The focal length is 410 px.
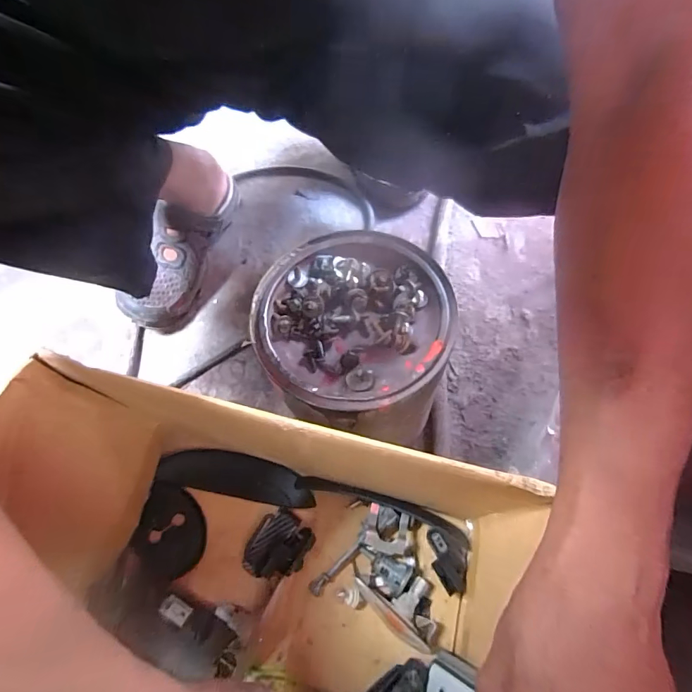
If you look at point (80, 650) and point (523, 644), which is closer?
point (523, 644)

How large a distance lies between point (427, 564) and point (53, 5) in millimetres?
528

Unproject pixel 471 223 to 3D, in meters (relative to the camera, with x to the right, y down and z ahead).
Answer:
(0.181, -0.180, 0.603)

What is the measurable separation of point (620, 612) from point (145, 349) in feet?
1.74

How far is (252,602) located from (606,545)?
299 millimetres

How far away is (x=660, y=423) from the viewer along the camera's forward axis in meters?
0.18

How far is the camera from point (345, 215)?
2.057 feet

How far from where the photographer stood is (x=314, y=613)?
370mm

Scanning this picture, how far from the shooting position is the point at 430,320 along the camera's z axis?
33.1 centimetres

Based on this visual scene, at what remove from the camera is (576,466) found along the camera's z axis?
19.0 centimetres

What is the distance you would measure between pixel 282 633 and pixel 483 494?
0.22 meters

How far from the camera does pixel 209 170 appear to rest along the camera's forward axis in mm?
541

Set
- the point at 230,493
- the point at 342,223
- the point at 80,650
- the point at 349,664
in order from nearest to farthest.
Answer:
the point at 80,650, the point at 349,664, the point at 230,493, the point at 342,223

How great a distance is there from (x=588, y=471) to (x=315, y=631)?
30.1cm

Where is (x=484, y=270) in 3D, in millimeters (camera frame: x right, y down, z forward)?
(188, -103, 563)

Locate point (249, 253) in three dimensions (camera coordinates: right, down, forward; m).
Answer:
(-0.144, -0.138, 0.610)

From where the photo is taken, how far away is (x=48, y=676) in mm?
196

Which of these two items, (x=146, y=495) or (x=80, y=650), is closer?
(x=80, y=650)

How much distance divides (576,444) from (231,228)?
1.835 ft

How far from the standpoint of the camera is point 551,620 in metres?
0.18

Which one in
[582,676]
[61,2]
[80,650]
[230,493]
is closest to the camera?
[582,676]

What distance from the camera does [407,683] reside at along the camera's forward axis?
0.33 m

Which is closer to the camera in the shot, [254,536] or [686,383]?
[686,383]
